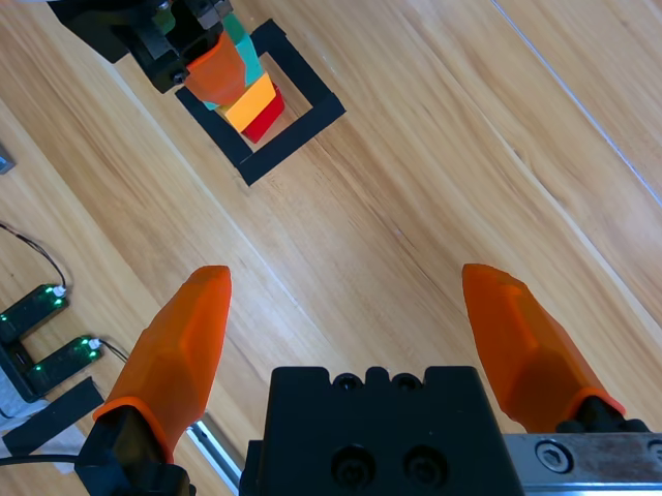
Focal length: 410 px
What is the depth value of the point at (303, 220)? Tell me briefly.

From where the picture was taken, the point at (303, 220) is about 33.4 cm away.

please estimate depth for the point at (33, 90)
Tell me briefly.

The camera sees the point at (33, 90) at a depth of 34.0 cm.

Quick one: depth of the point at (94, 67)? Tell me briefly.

Relative to the camera, the point at (94, 67) sits at a depth of 34.0 cm.

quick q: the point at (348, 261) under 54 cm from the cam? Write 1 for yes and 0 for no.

1

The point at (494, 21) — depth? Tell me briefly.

The distance between the lens and the point at (494, 21) is 33.6 cm.

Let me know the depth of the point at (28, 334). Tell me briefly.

Measured from the camera, the point at (28, 334) is 33.2 cm away.

